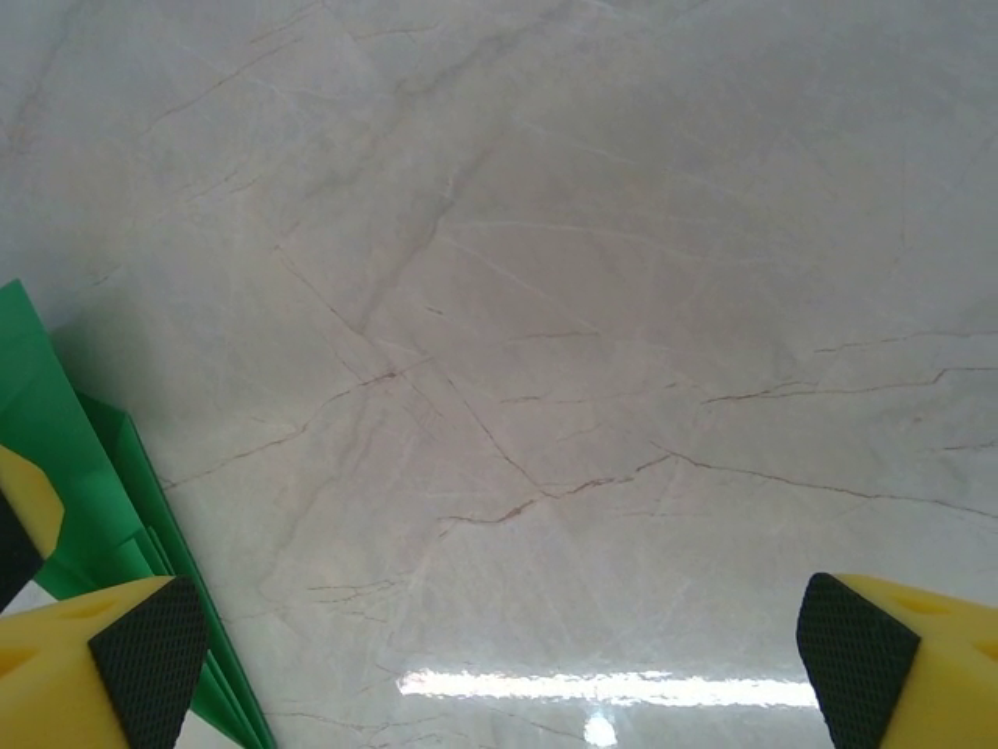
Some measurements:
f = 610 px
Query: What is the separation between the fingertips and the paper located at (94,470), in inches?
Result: Looks like 7.4in.
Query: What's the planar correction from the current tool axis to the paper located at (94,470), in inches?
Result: The gripper should go 5.6in left and 2.1in down.
